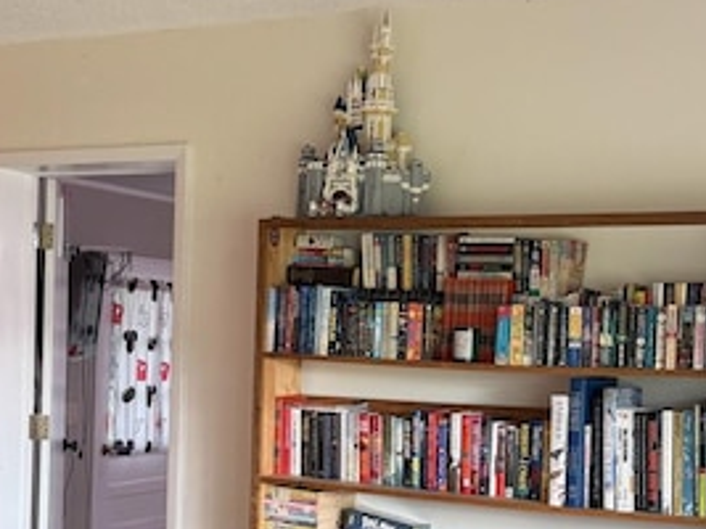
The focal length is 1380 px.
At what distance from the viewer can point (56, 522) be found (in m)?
5.71

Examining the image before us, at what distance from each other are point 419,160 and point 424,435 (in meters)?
0.89

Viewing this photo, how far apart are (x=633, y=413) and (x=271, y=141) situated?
159 centimetres

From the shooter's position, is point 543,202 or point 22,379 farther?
point 22,379

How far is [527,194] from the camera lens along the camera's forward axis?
170 inches

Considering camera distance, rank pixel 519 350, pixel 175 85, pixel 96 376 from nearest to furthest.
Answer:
pixel 519 350
pixel 175 85
pixel 96 376

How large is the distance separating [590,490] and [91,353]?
131 inches

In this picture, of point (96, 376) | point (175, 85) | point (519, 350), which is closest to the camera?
point (519, 350)

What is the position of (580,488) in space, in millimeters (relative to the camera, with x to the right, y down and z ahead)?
(639, 630, 3896)

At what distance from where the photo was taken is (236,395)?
4728 mm

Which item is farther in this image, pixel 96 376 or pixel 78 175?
pixel 96 376

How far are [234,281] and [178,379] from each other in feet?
1.33

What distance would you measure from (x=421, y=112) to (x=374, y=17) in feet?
1.17

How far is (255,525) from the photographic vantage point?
14.2 ft

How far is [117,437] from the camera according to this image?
6.89 m

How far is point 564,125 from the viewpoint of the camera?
4.29 metres

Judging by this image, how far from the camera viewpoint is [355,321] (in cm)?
424

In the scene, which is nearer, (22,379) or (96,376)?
(22,379)

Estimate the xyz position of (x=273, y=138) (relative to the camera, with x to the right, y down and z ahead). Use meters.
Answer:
(-0.27, -0.42, 4.72)

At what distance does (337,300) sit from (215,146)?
0.84m

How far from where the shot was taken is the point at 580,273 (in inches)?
163

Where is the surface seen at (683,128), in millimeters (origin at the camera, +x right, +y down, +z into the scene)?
(951, -386, 4139)

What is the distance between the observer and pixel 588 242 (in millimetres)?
4210
